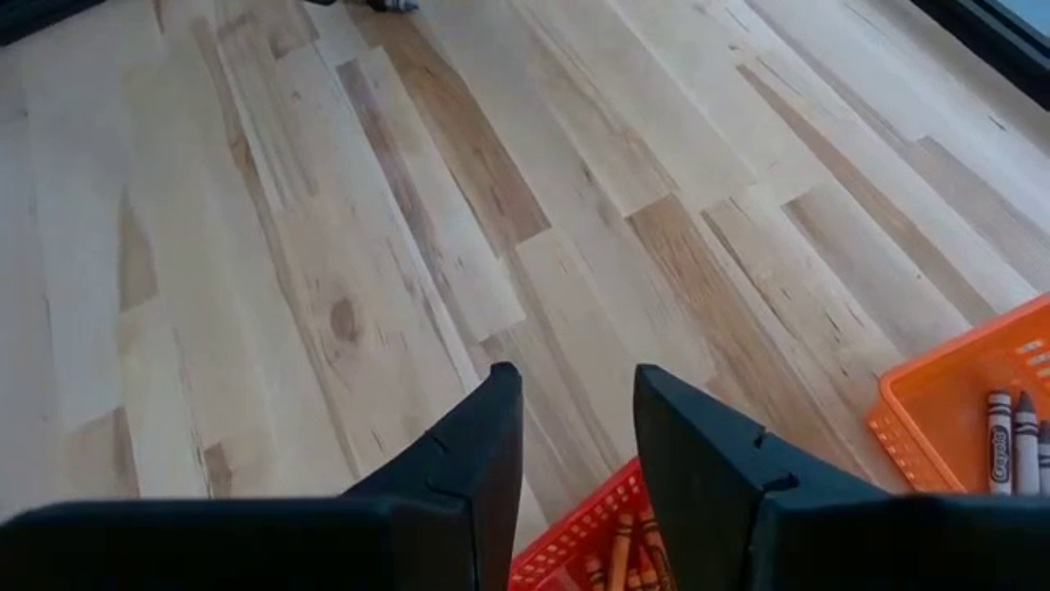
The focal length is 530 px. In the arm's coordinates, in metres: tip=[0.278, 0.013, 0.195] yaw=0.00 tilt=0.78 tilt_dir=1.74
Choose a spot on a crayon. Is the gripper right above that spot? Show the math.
Crayon: at (1026, 424)
Going straight down, the gripper lands at: (615, 474)
Gap right in the image ≈ 0.211 m
Gap up in the image ≈ 0.022 m
Image right, in the arm's axes = (cos(yaw), sin(yaw)) = (cos(0.00), sin(0.00)) = (1.000, 0.000)
Image up, in the arm's axes = (-sin(yaw), cos(yaw)) = (0.000, 1.000)
Move = gap right × image right + gap up × image up = 0.211 × (1.000, 0.000) + 0.022 × (0.000, 1.000) = (0.211, 0.022) m
Target = tip + move = (0.278, 0.013) + (0.211, 0.022) = (0.489, 0.035) m
Distance to move = √(0.211² + 0.022²) = 0.212 m
Lined up (within 0.02 m)? 0.212 ≥ 0.02, so no
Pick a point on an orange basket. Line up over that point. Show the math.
Orange basket: at (963, 371)
Going straight down, the gripper lands at: (615, 474)
Gap right in the image ≈ 0.193 m
Gap up in the image ≈ 0.052 m
Image right, in the arm's axes = (cos(yaw), sin(yaw)) = (cos(0.00), sin(0.00)) = (1.000, 0.000)
Image up, in the arm's axes = (-sin(yaw), cos(yaw)) = (0.000, 1.000)
Move = gap right × image right + gap up × image up = 0.193 × (1.000, 0.000) + 0.052 × (0.000, 1.000) = (0.193, 0.052) m
Target = tip + move = (0.278, 0.013) + (0.193, 0.052) = (0.471, 0.065) m
Distance to move = √(0.193² + 0.052²) = 0.200 m
Already lined up (within 0.02 m)? 0.200 ≥ 0.02, so no
